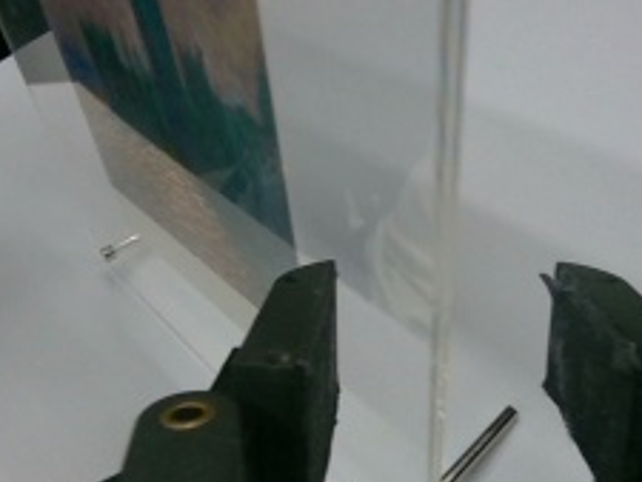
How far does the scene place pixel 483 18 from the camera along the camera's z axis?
16.91 inches

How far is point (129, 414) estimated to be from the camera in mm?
288

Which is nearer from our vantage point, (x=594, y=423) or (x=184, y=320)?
(x=594, y=423)

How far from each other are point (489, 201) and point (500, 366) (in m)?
0.10

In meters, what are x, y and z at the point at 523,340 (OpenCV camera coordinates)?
(0.086, 0.042, 0.255)

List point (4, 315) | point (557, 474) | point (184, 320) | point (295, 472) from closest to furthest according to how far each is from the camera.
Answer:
1. point (295, 472)
2. point (557, 474)
3. point (184, 320)
4. point (4, 315)

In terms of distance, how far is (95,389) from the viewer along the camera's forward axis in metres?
0.30

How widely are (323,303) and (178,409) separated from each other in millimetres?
27

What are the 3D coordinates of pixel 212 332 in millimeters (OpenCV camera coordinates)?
(-51, 44, 306)

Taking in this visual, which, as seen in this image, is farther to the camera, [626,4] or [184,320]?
[626,4]

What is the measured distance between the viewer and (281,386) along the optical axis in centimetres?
7.4

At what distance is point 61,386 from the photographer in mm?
310

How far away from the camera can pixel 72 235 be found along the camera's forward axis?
38.6 cm

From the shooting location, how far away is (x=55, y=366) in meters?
0.32

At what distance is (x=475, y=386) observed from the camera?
247mm

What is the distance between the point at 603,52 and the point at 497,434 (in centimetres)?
25.8

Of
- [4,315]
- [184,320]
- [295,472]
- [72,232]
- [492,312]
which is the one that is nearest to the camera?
[295,472]

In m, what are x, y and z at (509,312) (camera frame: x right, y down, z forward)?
(0.084, 0.032, 0.266)

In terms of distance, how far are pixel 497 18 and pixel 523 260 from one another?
21.8cm

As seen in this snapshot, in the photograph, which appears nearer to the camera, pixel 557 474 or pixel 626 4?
pixel 557 474

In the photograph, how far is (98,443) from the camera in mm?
283

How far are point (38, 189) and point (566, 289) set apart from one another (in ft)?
1.32
